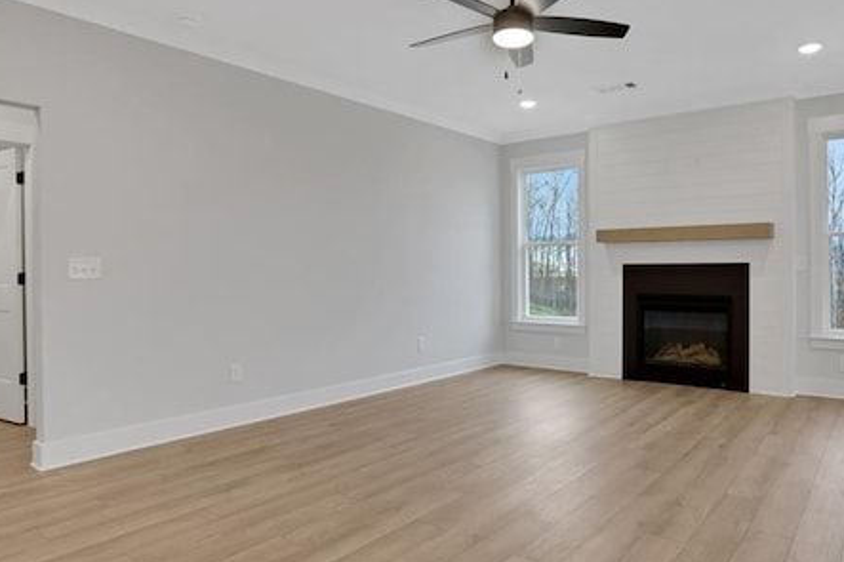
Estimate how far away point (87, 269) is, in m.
3.541
